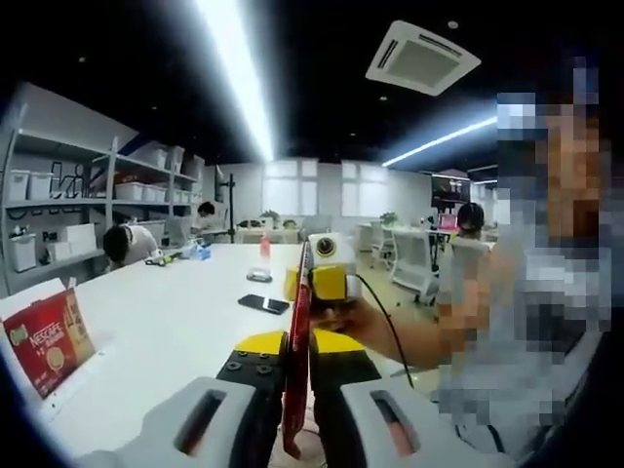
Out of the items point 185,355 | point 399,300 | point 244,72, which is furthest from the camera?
point 399,300

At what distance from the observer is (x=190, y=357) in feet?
1.10

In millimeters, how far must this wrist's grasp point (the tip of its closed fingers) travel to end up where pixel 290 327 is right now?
441

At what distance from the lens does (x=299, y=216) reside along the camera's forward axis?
5047mm

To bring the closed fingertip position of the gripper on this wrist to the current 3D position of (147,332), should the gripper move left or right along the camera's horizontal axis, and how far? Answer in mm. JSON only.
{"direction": "left", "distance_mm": 412}

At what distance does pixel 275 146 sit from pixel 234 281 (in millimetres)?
4267

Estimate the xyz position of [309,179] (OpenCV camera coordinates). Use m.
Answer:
(0.113, -1.386, 5.055)

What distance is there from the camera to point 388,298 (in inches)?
94.00

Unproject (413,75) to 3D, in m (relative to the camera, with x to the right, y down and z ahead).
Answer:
(1.069, -1.565, 1.343)

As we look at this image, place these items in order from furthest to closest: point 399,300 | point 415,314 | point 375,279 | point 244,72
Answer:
point 375,279, point 399,300, point 415,314, point 244,72

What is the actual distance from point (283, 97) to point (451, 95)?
2.28 m

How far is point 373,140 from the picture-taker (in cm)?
380.4

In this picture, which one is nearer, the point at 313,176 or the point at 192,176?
the point at 192,176

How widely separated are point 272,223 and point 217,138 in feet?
7.28

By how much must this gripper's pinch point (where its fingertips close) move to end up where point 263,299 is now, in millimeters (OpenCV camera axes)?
(-141, 174, 556)

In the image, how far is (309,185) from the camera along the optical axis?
5.06 m

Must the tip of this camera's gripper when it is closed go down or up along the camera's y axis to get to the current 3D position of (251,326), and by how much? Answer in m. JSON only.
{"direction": "down", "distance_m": 0.196}

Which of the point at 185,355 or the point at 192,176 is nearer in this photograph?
the point at 185,355

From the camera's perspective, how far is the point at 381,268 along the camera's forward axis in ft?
12.09

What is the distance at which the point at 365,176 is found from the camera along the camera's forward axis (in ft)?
16.59

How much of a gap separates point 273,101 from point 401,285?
9.389 feet

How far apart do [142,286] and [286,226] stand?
310.8 centimetres

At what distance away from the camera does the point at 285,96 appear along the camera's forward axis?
7.693ft

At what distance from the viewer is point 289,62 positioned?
5.307 ft

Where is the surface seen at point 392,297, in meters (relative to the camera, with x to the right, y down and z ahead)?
(1.130, 0.811, 2.407)

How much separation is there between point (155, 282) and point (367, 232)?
4.53 m

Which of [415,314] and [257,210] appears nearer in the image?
[415,314]
